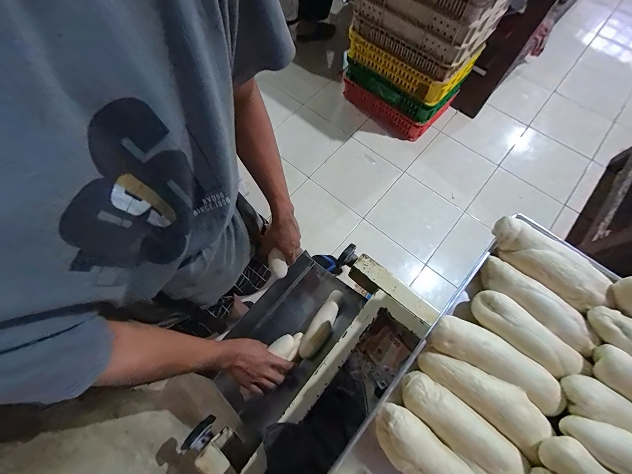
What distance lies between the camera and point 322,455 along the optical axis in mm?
406

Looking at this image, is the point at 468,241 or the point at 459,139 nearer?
the point at 468,241

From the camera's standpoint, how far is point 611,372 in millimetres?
299

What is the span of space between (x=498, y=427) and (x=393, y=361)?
21.8 centimetres

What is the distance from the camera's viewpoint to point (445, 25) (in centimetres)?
112.5

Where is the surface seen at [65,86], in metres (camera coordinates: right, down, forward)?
(-0.165, -0.099, 0.177)

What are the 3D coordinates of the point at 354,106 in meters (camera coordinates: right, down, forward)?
(0.254, -0.864, 1.781)

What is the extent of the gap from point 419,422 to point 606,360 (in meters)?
0.224

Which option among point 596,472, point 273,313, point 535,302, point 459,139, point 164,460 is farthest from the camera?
point 459,139

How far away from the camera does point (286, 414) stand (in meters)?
0.446

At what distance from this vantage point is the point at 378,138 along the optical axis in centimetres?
168.8

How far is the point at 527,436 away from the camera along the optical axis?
0.919ft

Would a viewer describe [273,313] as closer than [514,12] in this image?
Yes

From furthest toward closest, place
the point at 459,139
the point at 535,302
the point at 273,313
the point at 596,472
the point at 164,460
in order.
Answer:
the point at 459,139, the point at 273,313, the point at 164,460, the point at 535,302, the point at 596,472

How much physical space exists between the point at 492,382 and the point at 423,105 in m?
1.486

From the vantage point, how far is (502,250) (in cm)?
36.5

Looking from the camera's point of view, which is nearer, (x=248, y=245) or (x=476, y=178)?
(x=248, y=245)

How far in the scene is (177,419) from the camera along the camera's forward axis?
0.692 m

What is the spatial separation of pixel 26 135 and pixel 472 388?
0.444 m

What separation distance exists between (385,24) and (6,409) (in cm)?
177.9

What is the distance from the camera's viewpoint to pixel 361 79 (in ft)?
5.375

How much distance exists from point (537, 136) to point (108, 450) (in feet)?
8.410

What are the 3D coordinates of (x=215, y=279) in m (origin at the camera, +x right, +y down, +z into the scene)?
(-0.180, 0.077, 0.483)
